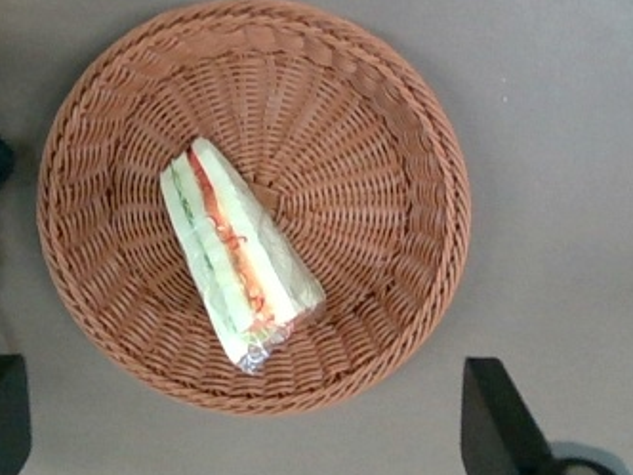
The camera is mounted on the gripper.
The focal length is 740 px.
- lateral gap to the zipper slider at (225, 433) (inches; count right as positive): Not in view.
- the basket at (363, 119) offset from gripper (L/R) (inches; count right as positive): 2.2
